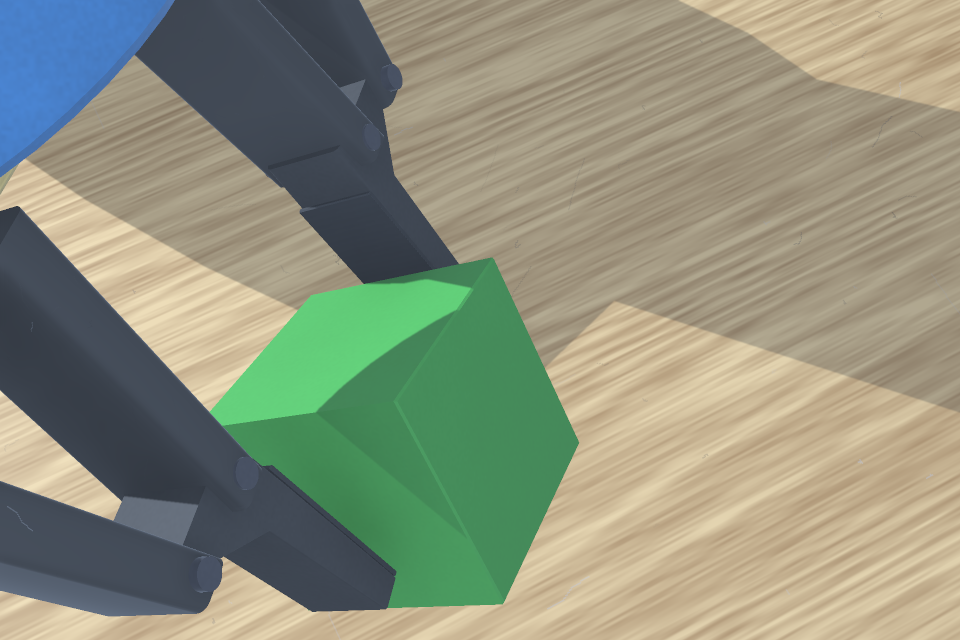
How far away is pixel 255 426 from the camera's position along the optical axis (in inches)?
7.54

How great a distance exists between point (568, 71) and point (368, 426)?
207 millimetres

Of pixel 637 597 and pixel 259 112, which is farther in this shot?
pixel 637 597

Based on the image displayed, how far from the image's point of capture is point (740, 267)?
330 millimetres

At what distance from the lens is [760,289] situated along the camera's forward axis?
32.7 centimetres

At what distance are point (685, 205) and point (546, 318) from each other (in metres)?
0.054

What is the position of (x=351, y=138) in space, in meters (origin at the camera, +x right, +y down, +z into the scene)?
(-0.021, -0.030, 0.195)

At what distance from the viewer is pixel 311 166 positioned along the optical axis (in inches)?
7.89

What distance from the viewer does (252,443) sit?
7.65 inches

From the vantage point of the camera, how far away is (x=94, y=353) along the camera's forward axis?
0.470 ft

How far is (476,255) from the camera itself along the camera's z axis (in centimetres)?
33.4

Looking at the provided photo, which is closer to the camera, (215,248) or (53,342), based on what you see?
(53,342)

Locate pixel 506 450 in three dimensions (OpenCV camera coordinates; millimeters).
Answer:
(4, 22, 202)

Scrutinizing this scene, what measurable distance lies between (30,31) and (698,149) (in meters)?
0.252

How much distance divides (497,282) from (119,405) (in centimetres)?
7.8

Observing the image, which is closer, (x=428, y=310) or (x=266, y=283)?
(x=428, y=310)

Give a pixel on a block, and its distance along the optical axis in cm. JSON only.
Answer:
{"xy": [414, 426], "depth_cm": 18.0}

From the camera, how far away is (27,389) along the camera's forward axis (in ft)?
0.501
